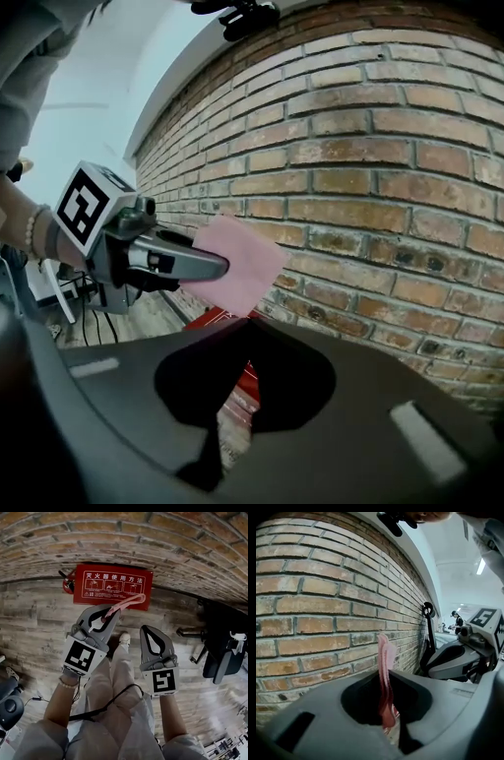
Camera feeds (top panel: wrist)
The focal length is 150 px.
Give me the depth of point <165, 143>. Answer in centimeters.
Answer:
About 66.2 cm.
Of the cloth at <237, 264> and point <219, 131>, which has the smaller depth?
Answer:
The cloth at <237, 264>.
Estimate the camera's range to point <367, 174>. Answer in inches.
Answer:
About 8.0 in.
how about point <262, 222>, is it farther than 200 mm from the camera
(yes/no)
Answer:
Yes.
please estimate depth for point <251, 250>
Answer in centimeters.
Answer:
About 16.8 cm.
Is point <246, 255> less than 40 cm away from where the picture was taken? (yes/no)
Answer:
Yes.
